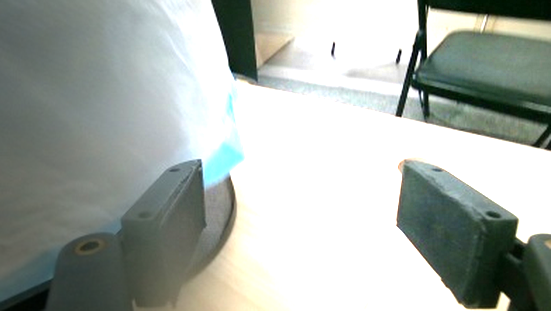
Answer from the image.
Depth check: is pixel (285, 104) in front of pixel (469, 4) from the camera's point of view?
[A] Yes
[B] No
[A] Yes
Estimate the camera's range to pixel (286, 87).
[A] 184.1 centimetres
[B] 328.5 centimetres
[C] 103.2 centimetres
[A] 184.1 centimetres
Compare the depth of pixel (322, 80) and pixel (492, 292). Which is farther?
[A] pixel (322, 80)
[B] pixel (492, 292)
[A] pixel (322, 80)
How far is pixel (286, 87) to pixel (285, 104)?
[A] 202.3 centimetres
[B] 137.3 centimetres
[B] 137.3 centimetres
